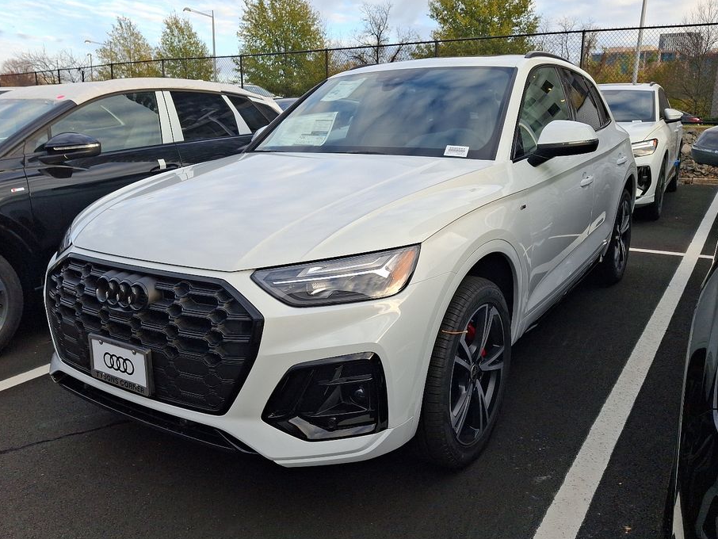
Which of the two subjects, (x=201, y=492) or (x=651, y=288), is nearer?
(x=201, y=492)

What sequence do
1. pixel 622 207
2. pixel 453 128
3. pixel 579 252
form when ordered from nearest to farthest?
pixel 453 128
pixel 579 252
pixel 622 207

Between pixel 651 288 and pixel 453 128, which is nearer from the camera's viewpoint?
pixel 453 128

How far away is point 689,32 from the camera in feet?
47.9

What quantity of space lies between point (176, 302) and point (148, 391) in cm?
35

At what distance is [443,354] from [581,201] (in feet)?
6.15

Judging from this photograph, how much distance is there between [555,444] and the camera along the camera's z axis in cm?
270

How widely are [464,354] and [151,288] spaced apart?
119 centimetres

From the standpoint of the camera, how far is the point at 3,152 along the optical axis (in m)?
3.81

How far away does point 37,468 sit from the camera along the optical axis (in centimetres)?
258

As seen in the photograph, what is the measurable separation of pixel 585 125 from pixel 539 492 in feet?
5.68

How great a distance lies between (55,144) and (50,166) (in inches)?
8.0

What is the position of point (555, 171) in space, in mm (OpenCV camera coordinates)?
(1015, -507, 3123)

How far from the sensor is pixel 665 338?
12.7ft

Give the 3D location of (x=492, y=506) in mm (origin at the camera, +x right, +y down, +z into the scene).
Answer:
(504, 897, 2288)

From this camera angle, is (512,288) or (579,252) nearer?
(512,288)

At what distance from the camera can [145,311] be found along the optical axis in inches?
79.7

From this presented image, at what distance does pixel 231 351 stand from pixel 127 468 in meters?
1.07

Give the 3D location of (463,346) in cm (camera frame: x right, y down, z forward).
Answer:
(40, 30, 233)

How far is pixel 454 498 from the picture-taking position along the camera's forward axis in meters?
2.34

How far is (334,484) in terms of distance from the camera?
8.05 feet

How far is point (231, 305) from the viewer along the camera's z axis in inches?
74.9

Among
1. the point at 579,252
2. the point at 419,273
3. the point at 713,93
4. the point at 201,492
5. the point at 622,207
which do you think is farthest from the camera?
the point at 713,93
